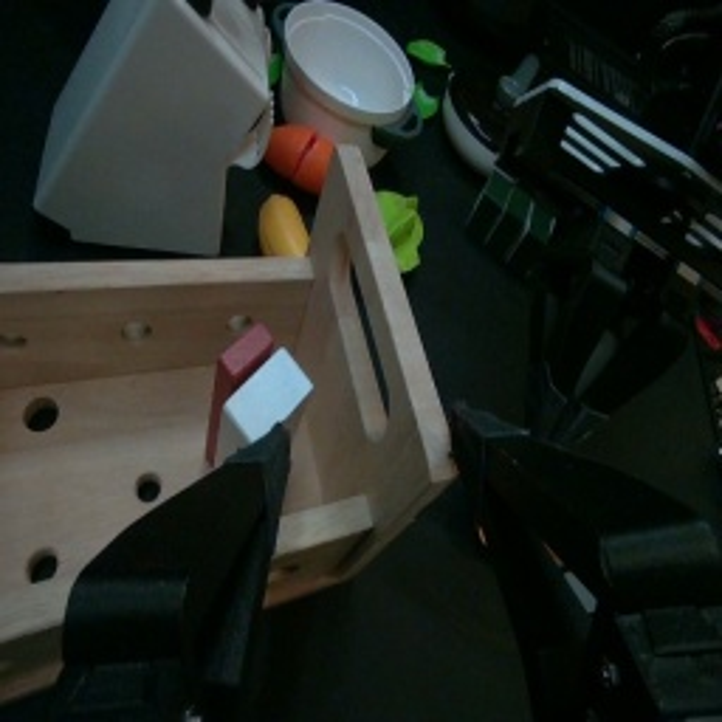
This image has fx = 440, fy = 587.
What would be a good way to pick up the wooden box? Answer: Lift it by the slots in its end panels, keeping it level.
If you measured from the camera, how much farther would the white bowl seen at 351,57 be than the spot seen at 159,128 in mm? Answer: 162
What distance is the point at 69,198 from the camera at in mm? Answer: 260
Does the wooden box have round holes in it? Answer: Yes, several round holes.
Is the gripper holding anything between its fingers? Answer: No, its fingers are open and it isn't holding anything.
